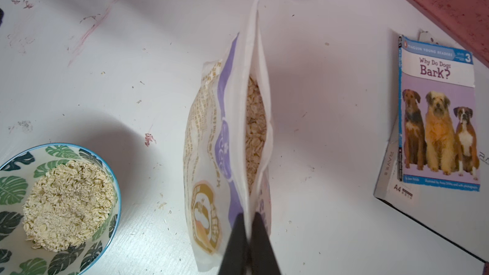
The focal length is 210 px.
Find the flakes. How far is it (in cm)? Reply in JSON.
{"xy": [68, 204], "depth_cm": 21.3}
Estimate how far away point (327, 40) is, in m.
0.359
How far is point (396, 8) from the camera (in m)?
0.402
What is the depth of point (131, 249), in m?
0.251
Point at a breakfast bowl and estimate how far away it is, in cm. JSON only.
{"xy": [2, 191], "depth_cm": 20.1}
